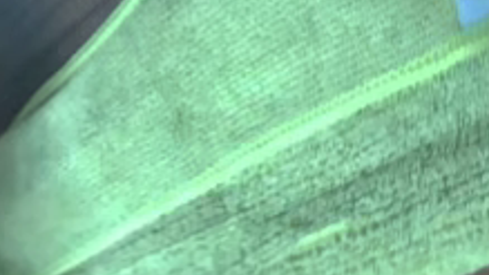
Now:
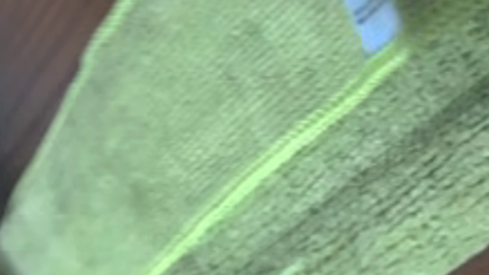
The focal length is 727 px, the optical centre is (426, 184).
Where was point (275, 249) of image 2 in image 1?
[316, 204]
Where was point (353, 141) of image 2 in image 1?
[423, 112]
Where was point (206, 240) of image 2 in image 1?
[239, 180]
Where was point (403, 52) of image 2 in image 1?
out of view
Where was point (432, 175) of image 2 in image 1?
out of view
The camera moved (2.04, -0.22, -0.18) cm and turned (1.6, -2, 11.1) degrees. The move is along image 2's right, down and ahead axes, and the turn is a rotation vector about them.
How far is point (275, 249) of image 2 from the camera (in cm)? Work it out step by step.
In image 1: (316, 204)
Lens distortion: small
With the camera's turn undone = (316, 204) rotated by (-1.6, 2, -11.1) degrees = (349, 242)
Parallax in x = 349 − 275 = 74 px
Pixels from centre = 349 − 426 = -77 px
Depth = (focal length × move right − pixels from centre × move ahead) ÷ parallax = (727 × 2.04 − (-77) × (-0.18)) ÷ 74 = (1483.08 − 13.86) ÷ 74 = 1469.22 ÷ 74 = 19.9 cm
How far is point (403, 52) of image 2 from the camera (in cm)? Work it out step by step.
In image 1: out of view, so can't triangulate
Estimated depth ≈ 15.2 cm
